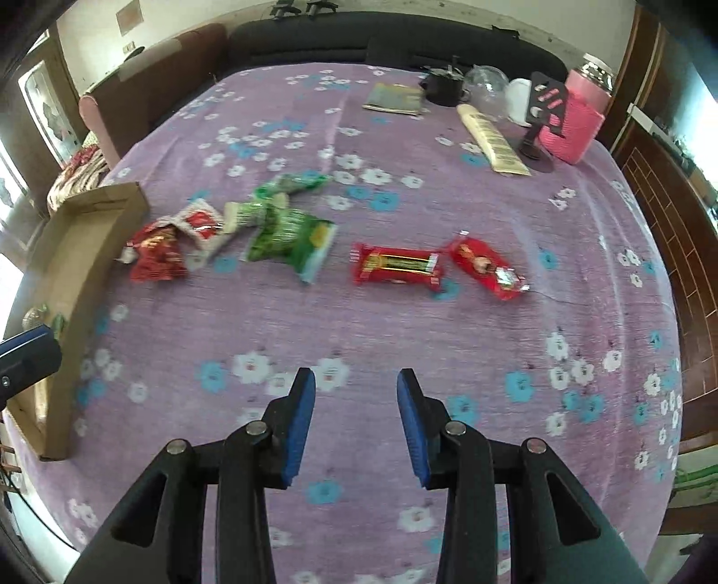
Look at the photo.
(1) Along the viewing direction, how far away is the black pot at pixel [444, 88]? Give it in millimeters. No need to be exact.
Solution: around 305 mm
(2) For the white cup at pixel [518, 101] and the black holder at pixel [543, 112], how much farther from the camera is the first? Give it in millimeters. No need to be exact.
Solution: around 57 mm
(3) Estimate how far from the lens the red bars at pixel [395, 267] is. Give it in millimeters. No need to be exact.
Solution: around 181 mm
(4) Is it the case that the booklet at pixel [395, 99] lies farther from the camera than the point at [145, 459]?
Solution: yep
